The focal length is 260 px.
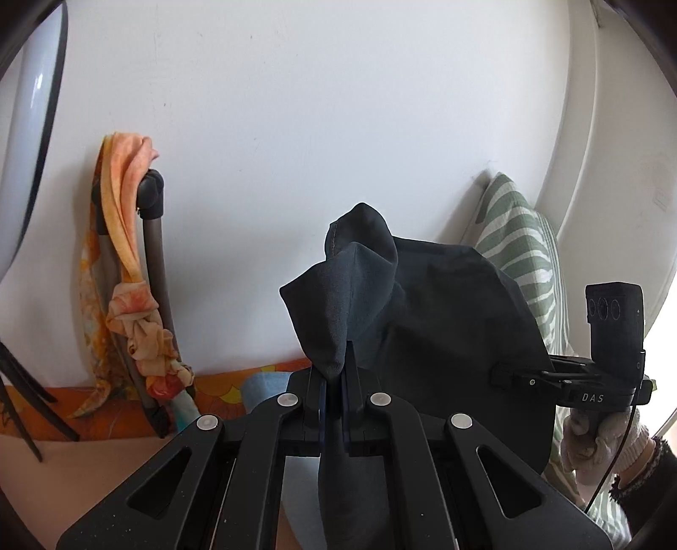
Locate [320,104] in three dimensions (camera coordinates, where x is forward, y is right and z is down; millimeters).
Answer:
(221, -15, -179)

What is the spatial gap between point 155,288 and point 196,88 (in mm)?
178

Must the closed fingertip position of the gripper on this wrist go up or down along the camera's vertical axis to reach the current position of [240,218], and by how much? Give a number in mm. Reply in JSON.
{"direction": "up", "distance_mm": 98}

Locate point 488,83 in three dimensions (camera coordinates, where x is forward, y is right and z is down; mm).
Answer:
(303, 279, -356)

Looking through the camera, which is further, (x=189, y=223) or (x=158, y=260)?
(x=189, y=223)

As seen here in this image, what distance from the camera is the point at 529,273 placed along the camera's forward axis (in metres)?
0.390

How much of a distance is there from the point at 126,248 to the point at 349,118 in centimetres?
24.8

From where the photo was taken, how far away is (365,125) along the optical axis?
0.855 feet

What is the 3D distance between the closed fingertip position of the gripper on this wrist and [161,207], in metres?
0.162

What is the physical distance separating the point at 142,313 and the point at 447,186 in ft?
1.479

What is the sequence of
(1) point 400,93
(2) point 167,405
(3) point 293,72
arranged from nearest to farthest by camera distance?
(3) point 293,72, (2) point 167,405, (1) point 400,93

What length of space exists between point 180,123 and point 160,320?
16.7 centimetres

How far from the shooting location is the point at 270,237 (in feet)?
0.928

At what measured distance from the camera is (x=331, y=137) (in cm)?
25.0

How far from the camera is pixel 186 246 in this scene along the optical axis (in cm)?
23.2

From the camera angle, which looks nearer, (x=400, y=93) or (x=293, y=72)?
(x=293, y=72)

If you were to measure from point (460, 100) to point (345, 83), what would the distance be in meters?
0.218

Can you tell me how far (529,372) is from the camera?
157 millimetres

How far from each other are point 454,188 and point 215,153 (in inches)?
15.22

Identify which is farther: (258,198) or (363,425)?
(258,198)

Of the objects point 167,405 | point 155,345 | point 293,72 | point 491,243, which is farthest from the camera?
point 491,243

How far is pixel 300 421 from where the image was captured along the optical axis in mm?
75

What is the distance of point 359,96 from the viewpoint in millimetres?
234

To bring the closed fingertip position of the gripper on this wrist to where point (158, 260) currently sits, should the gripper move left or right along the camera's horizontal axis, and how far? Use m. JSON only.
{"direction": "left", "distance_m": 0.144}

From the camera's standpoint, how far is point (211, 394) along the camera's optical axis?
1.035ft

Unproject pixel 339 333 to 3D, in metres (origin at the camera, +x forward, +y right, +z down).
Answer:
(0.103, 0.002, 0.022)

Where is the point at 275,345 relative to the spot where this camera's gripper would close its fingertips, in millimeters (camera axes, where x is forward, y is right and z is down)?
(254, -91, 66)
